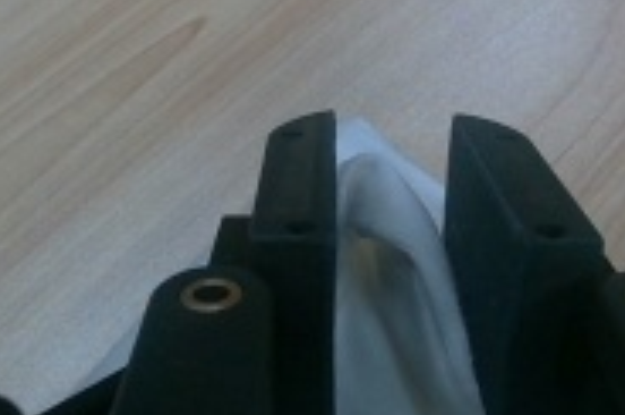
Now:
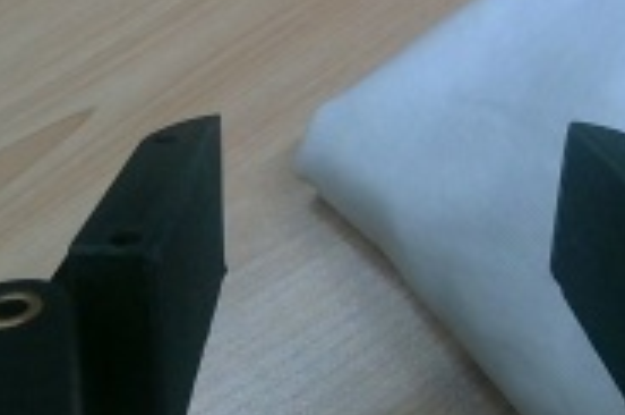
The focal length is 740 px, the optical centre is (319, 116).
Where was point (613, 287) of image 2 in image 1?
on the gripper
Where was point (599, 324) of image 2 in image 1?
on the gripper
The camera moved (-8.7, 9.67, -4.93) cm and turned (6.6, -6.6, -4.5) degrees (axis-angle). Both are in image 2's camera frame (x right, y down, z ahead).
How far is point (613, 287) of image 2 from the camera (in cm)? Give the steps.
Match in image 1: it moves with the camera, so can't triangulate
Depth by eye ≈ 8.2 cm
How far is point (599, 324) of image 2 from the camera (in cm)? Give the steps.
Match in image 1: it moves with the camera, so can't triangulate
Depth by eye ≈ 8.5 cm
